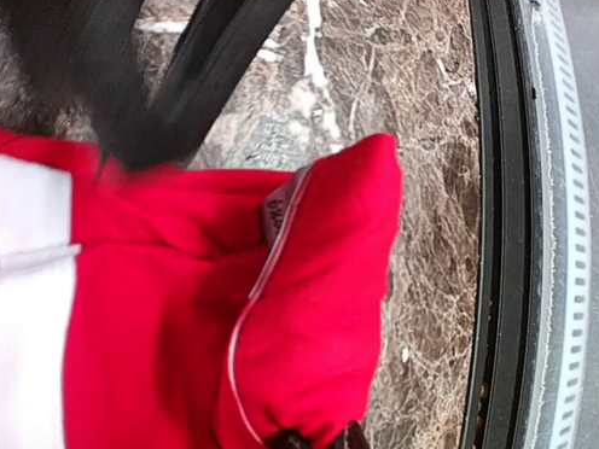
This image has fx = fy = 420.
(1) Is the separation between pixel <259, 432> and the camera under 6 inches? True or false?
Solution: True.
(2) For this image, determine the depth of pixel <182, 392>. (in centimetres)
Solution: About 9.8 centimetres.
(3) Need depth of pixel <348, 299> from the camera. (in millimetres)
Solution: About 81 millimetres.
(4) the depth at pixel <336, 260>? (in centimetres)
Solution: About 7.8 centimetres.
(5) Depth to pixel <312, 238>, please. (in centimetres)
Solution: About 8.0 centimetres.
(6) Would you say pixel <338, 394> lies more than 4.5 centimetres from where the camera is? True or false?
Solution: True.
